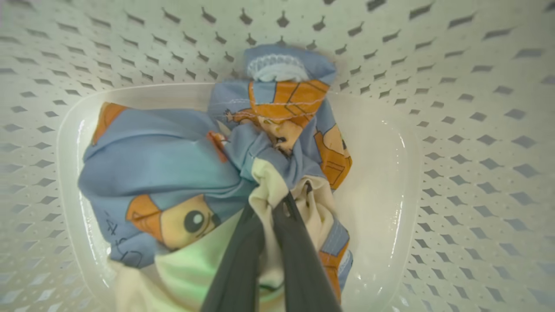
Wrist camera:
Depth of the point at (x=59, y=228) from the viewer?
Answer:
about 140 mm
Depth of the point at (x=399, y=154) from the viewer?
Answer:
about 135 mm
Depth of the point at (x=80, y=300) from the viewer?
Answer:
about 147 mm
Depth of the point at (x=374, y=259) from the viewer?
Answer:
about 153 mm
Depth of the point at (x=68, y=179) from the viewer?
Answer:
about 141 mm
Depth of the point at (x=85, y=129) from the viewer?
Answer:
about 133 mm
